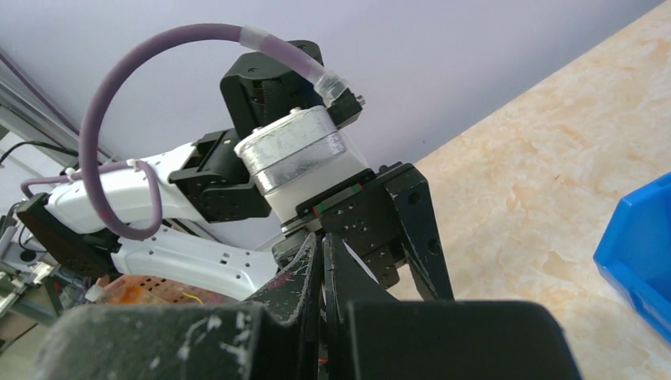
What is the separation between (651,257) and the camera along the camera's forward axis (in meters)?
0.303

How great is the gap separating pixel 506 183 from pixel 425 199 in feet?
1.240

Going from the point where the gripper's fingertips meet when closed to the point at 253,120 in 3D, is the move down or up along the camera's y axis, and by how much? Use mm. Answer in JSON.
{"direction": "up", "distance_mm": 71}

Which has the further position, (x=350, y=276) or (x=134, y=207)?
(x=134, y=207)

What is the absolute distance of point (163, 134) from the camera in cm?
64.4

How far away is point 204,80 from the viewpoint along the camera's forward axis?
597 mm

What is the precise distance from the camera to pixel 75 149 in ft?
1.986

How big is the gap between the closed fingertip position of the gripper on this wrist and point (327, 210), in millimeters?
39

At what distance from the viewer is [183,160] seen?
303mm

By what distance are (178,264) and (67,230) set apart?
0.395 feet

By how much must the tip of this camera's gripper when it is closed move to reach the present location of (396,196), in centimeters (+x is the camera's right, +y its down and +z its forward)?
(3.6, -1.8, 3.2)

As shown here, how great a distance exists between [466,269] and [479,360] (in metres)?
0.459

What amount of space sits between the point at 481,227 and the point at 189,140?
21.20 inches

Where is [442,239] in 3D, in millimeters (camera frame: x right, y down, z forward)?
(159, 70, 508)

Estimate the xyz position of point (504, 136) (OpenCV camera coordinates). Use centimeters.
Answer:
(28.2, -9.3, 56.8)

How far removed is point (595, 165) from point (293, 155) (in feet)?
1.451

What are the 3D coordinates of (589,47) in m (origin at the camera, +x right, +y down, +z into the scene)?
(0.465, -0.266, 0.619)

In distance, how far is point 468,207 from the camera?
20.37 inches

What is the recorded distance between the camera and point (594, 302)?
0.338m

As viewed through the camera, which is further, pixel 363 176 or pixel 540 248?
pixel 540 248

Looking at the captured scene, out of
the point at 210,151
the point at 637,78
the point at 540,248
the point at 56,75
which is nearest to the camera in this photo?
the point at 210,151

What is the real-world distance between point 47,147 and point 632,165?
86.7cm

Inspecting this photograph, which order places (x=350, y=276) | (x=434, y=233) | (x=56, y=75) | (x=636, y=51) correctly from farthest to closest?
(x=56, y=75) > (x=636, y=51) > (x=434, y=233) > (x=350, y=276)

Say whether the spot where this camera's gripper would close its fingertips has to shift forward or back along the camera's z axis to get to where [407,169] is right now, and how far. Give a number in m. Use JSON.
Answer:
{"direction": "forward", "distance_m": 0.040}

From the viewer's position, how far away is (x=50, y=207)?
0.351 meters

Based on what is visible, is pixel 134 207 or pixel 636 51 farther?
pixel 636 51

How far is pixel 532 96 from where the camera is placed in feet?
1.928
